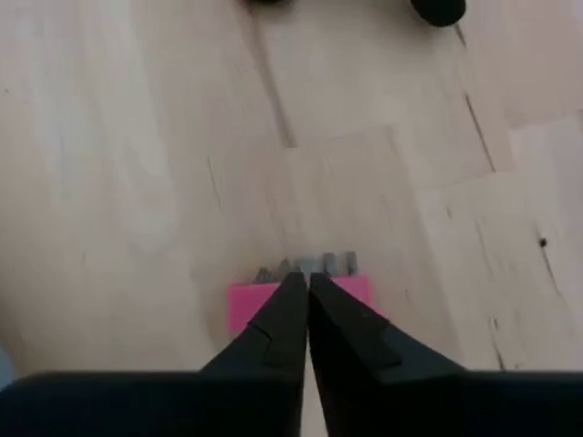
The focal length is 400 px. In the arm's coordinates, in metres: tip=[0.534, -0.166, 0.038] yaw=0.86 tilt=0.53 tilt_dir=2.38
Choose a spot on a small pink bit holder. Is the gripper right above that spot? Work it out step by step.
Small pink bit holder: at (245, 302)
Spot straight below the gripper: (294, 287)
Error right in the image ≈ -0.017 m
Error up in the image ≈ -0.005 m
Image right, in the arm's axes = (cos(yaw), sin(yaw)) = (cos(0.86), sin(0.86)) = (0.652, 0.758)
Image up, in the arm's axes = (-sin(yaw), cos(yaw)) = (-0.758, 0.652)
Move = error right × image right + error up × image up = -0.017 × (0.652, 0.758) + (-0.005) × (-0.758, 0.652) = (-0.007, -0.016) m
New position = tip + move = (0.534, -0.166) + (-0.007, -0.016) = (0.527, -0.182) m
Distance to move = √((-0.007)² + (-0.016)²) = 0.017 m
Lined up (within 0.02 m)? 0.017 < 0.02, so yes
